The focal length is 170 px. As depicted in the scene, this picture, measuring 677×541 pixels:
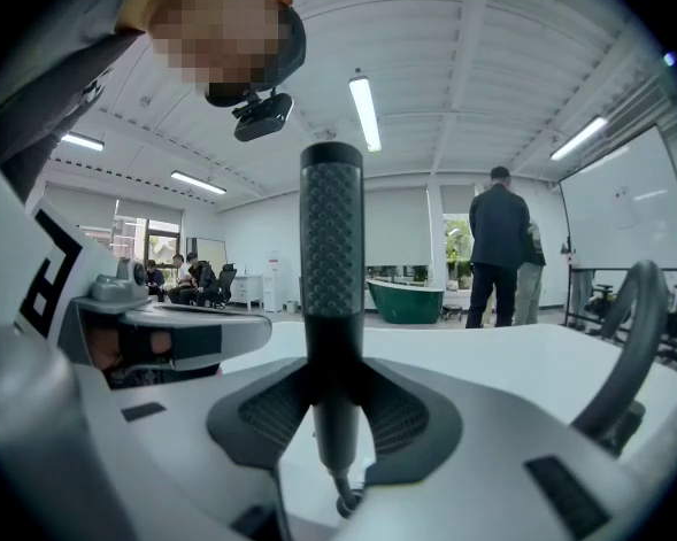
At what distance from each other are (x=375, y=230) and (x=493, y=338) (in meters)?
2.910

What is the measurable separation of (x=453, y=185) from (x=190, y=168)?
16.276 feet

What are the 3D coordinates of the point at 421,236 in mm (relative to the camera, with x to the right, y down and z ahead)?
(1567, -654, 3076)

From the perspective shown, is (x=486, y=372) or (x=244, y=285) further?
(x=244, y=285)

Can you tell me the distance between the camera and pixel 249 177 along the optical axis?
3.086 metres

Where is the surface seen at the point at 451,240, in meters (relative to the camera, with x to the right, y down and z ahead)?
(2.100, -0.558, 2.887)

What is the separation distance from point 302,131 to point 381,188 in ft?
6.191

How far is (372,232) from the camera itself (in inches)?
129.72

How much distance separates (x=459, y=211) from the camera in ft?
9.197

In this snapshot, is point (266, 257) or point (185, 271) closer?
point (185, 271)

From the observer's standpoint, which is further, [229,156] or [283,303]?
[283,303]

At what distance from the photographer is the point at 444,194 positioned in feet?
9.357

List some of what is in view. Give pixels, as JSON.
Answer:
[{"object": "textured handle", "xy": [330, 262]}]

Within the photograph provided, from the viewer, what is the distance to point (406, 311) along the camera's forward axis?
238.7cm

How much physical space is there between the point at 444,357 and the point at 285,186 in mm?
3987

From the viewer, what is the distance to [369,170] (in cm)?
296.0

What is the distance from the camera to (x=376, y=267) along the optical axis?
3.330 metres

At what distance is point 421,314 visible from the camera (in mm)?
2338
